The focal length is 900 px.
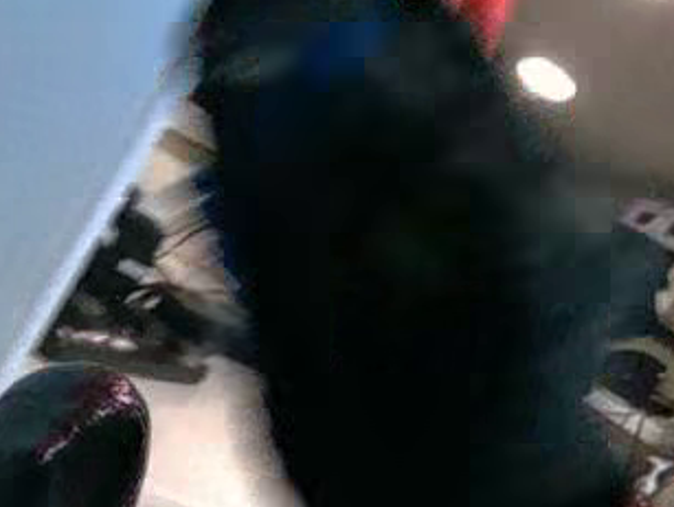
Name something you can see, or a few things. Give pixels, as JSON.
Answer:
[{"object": "sock", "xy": [418, 363]}]

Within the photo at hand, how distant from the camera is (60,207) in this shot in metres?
0.263

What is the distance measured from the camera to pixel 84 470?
0.082 metres

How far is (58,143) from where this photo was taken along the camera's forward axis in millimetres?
257

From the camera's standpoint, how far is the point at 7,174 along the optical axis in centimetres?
25.3

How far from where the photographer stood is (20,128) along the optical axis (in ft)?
0.824
